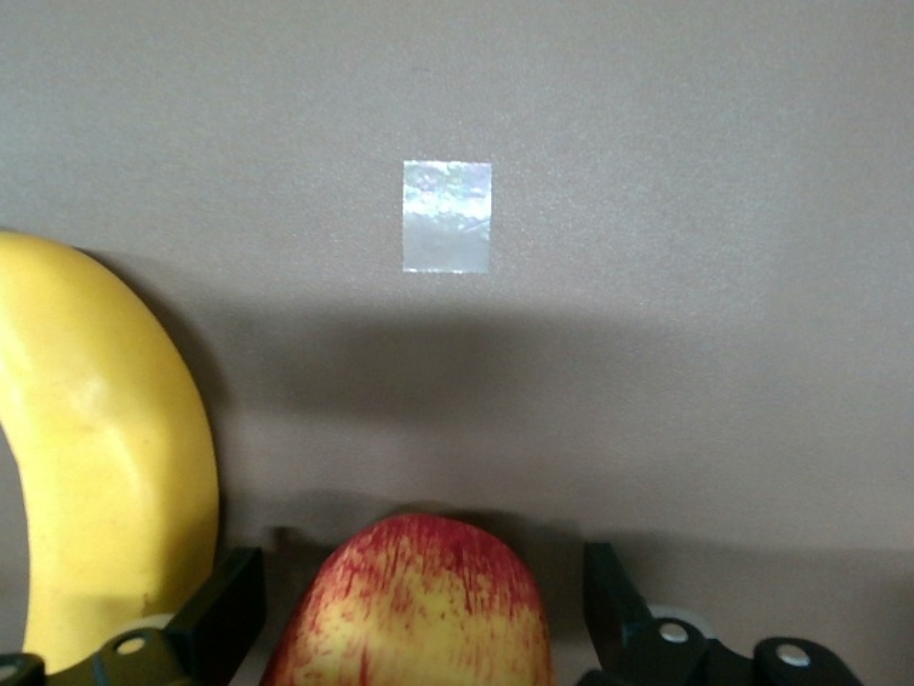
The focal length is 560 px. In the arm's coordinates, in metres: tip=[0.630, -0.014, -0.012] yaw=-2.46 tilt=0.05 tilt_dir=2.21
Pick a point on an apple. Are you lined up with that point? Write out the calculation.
Apple: pixel (412, 605)
Where the gripper would land: (426, 558)
Error right in the picture ≈ 0.000 m
Error up in the picture ≈ 0.016 m (measured in the arm's xy plane; from this camera angle, the point appears below the landing spot)
Picture right, in the arm's axes = (cos(yaw), sin(yaw)) = (cos(-2.46), sin(-2.46)) = (-0.777, -0.630)
Picture up, in the arm's axes = (-sin(yaw), cos(yaw)) = (0.630, -0.777)
Move = error right · picture right + error up · picture up = 0.000 · (-0.777, -0.630) + 0.016 · (0.630, -0.777) = (0.010, -0.012) m
Target = tip + move = (0.630, -0.014) + (0.010, -0.012) = (0.640, -0.026) m
Distance to move = √(0.010² + (-0.012)²) = 0.016 m
Lined up (within 0.02 m)? 0.016 < 0.02, so yes
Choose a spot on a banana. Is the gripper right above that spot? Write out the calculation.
Banana: pixel (104, 458)
Where the gripper would land: (426, 558)
Error right in the picture ≈ -0.069 m
Error up in the picture ≈ 0.045 m
Picture right, in the arm's axes = (cos(yaw), sin(yaw)) = (cos(-2.46), sin(-2.46)) = (-0.777, -0.630)
Picture up, in the arm's axes = (-sin(yaw), cos(yaw)) = (0.630, -0.777)
Move = error right · picture right + error up · picture up = -0.069 · (-0.777, -0.630) + 0.045 · (0.630, -0.777) = (0.082, 0.009) m
Target = tip + move = (0.630, -0.014) + (0.082, 0.009) = (0.712, -0.005) m
Distance to move = √(0.082² + 0.009²) = 0.082 m
Lined up (within 0.02 m)? 0.082 ≥ 0.02, so no
